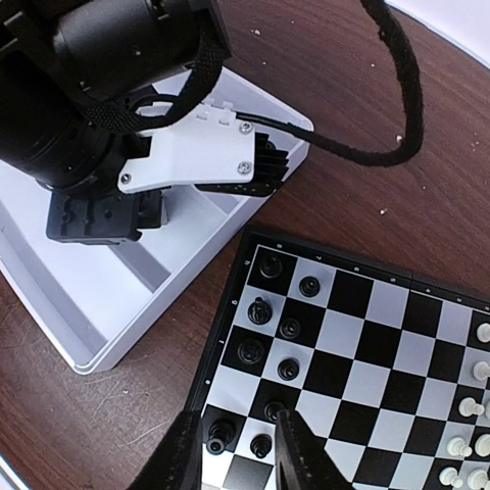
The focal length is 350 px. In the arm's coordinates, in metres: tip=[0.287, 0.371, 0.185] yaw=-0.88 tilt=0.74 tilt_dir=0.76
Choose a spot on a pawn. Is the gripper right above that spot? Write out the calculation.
Pawn: pixel (487, 332)
Spot straight below the gripper: (253, 383)
Gap right in the picture ≈ 0.198 m
Gap up in the picture ≈ 0.021 m
Picture right, in the arm's axes = (cos(yaw), sin(yaw)) = (cos(-0.88), sin(-0.88)) = (0.637, -0.771)
Picture up, in the arm's axes = (-sin(yaw), cos(yaw)) = (0.771, 0.637)
Move = gap right × picture right + gap up × picture up = 0.198 × (0.637, -0.771) + 0.021 × (0.771, 0.637) = (0.142, -0.139) m
Goal = tip + move = (0.287, 0.371) + (0.142, -0.139) = (0.429, 0.232) m
Distance to move = √(0.142² + (-0.139)²) = 0.199 m
Lined up (within 0.02 m)? 0.199 ≥ 0.02, so no
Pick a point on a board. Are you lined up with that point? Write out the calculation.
Board: pixel (387, 349)
Spot straight below the gripper: (253, 383)
Gap right in the picture ≈ 0.104 m
Gap up in the picture ≈ 0.019 m
Picture right, in the arm's axes = (cos(yaw), sin(yaw)) = (cos(-0.88), sin(-0.88)) = (0.637, -0.771)
Picture up, in the arm's axes = (-sin(yaw), cos(yaw)) = (0.771, 0.637)
Move = gap right × picture right + gap up × picture up = 0.104 × (0.637, -0.771) + 0.019 × (0.771, 0.637) = (0.081, -0.068) m
Goal = tip + move = (0.287, 0.371) + (0.081, -0.068) = (0.368, 0.303) m
Distance to move = √(0.081² + (-0.068)²) = 0.106 m
Lined up (within 0.02 m)? 0.106 ≥ 0.02, so no
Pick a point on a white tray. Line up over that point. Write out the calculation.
White tray: pixel (95, 298)
Spot straight below the gripper: (253, 383)
Gap right in the picture ≈ -0.131 m
Gap up in the picture ≈ 0.067 m
Picture right, in the arm's axes = (cos(yaw), sin(yaw)) = (cos(-0.88), sin(-0.88)) = (0.637, -0.771)
Picture up, in the arm's axes = (-sin(yaw), cos(yaw)) = (0.771, 0.637)
Move = gap right × picture right + gap up × picture up = -0.131 × (0.637, -0.771) + 0.067 × (0.771, 0.637) = (-0.032, 0.144) m
Goal = tip + move = (0.287, 0.371) + (-0.032, 0.144) = (0.255, 0.515) m
Distance to move = √((-0.032)² + 0.144²) = 0.148 m
Already lined up (within 0.02 m)? 0.148 ≥ 0.02, so no
